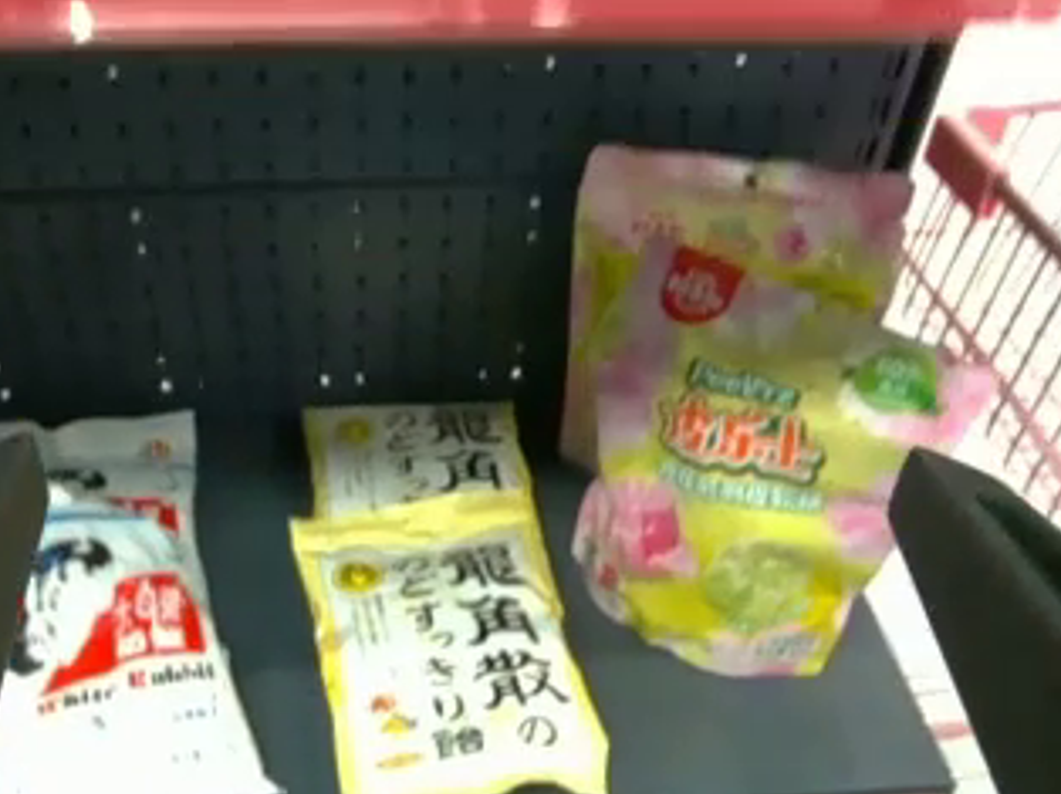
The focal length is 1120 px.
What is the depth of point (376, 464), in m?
0.623
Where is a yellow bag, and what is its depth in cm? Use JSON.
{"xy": [447, 647], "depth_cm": 53.1}
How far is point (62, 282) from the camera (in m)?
0.595
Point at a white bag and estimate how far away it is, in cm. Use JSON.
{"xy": [109, 663], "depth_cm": 48.8}
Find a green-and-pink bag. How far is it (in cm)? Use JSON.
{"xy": [751, 410], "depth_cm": 48.3}
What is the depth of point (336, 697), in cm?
52.1
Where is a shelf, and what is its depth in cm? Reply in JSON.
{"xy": [802, 748], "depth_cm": 52.6}
